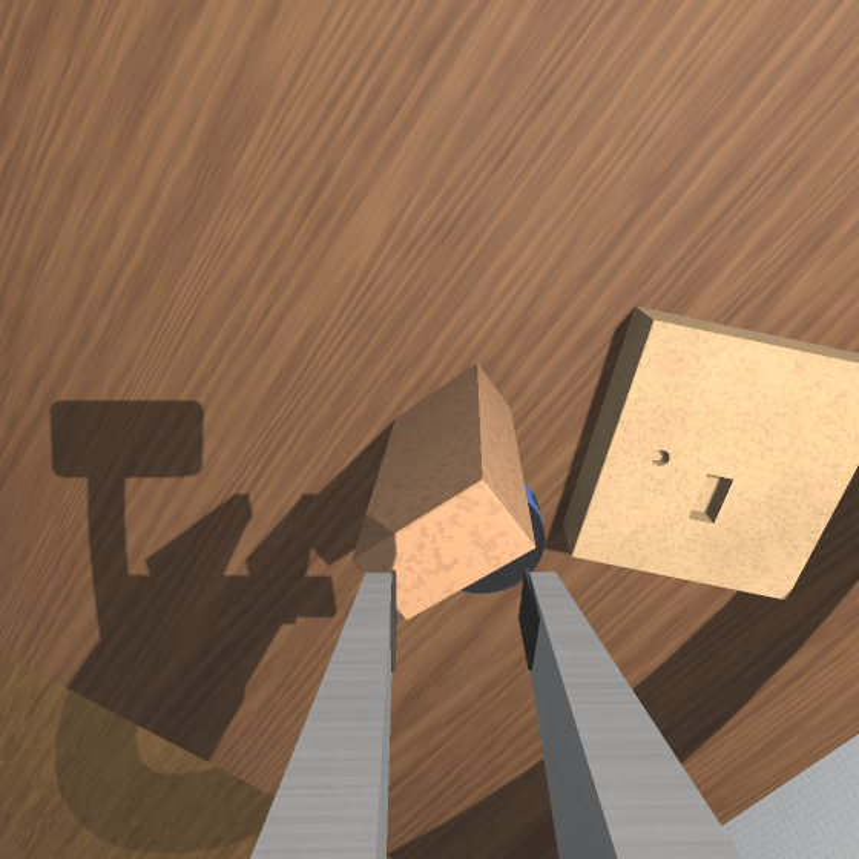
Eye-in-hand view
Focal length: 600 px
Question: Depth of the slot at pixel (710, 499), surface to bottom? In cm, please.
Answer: 1.3

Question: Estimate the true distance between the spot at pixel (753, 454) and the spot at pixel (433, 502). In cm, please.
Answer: 21.7

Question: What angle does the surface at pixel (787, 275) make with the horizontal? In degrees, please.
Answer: 0

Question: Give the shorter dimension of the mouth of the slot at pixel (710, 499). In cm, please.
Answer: 1.6

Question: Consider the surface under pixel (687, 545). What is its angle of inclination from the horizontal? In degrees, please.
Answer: 0

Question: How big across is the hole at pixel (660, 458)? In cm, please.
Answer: 1.0

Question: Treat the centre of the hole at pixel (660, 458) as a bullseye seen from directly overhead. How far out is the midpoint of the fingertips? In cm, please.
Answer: 13.5

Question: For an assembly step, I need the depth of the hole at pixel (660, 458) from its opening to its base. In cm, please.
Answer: 0.8

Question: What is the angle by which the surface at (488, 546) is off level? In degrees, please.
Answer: 0

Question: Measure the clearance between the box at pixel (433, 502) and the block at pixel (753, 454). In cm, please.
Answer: 5.7

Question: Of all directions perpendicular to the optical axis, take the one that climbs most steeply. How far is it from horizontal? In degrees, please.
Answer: 23

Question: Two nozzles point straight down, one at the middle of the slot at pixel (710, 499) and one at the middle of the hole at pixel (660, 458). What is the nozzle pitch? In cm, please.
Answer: 4.3

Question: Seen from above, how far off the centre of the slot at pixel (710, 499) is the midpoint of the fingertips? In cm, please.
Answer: 17.8

